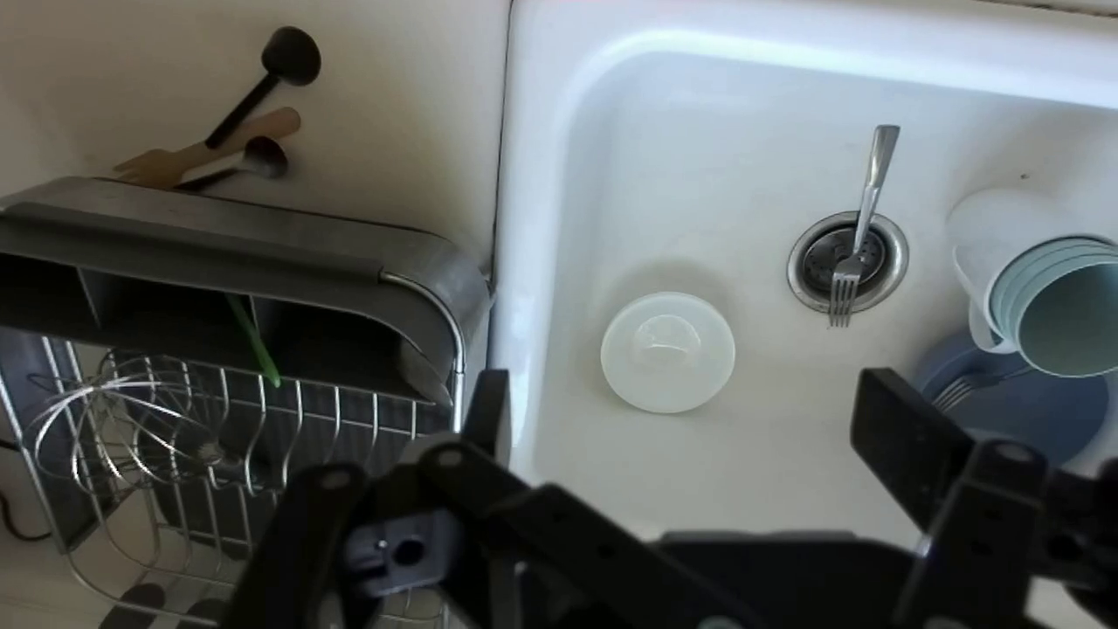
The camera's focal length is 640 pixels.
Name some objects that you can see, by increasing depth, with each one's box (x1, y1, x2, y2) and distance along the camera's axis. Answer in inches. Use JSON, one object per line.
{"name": "black ladle", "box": [204, 26, 321, 149], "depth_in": 16.6}
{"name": "light green cup", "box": [990, 238, 1118, 377], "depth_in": 17.6}
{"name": "black ladle", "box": [175, 136, 288, 192], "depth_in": 17.7}
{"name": "wooden fork", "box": [114, 107, 300, 189], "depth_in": 18.4}
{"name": "white mug", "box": [947, 189, 1099, 354], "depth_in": 21.2}
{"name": "metal whisk", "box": [24, 356, 260, 496], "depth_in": 22.7}
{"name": "white sink", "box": [491, 0, 1118, 547], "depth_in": 23.1}
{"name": "blue plate", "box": [912, 330, 1109, 466], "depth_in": 24.1}
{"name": "metal dish rack", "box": [0, 179, 491, 626], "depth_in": 24.7}
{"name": "silver metal fork", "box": [932, 365, 1034, 413], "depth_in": 25.3}
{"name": "silver metal fork", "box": [828, 125, 900, 328], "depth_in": 25.5}
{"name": "white plastic lid", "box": [601, 292, 735, 413], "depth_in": 26.0}

